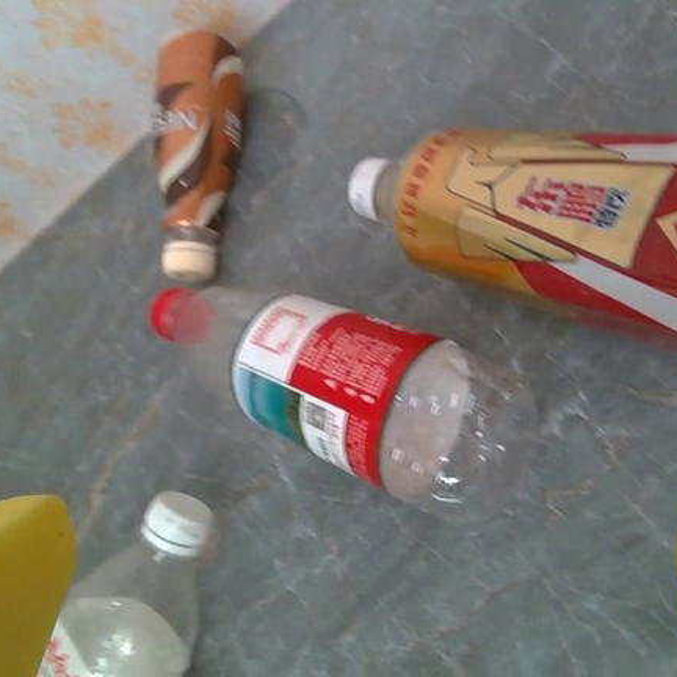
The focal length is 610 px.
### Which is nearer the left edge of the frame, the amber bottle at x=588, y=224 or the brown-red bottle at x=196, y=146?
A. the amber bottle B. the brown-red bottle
B

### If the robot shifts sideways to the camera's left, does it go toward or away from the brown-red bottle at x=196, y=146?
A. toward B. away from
A

